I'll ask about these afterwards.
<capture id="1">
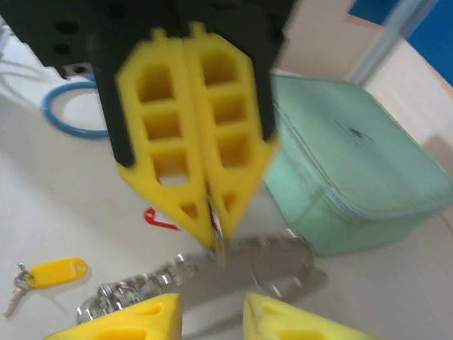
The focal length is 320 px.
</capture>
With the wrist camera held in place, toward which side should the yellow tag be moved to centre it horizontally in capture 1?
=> right
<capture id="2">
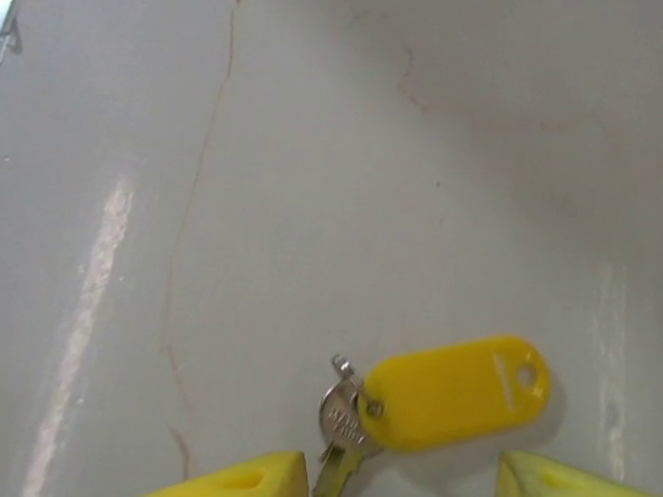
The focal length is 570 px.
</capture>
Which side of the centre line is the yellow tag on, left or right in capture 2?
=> right
